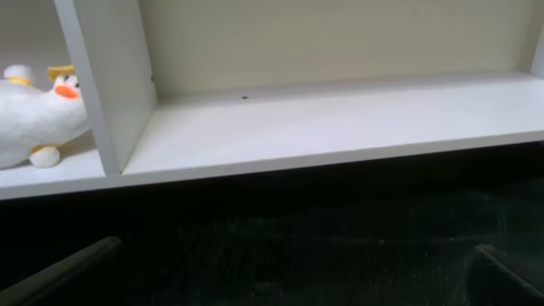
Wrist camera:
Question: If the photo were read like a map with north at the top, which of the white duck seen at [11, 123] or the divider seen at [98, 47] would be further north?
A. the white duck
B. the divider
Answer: B

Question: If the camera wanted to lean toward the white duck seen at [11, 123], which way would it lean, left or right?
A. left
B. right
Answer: A

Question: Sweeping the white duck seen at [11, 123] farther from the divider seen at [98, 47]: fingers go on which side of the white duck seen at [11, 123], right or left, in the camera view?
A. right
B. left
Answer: A

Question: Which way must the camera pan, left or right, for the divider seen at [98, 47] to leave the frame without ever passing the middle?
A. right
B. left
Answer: A

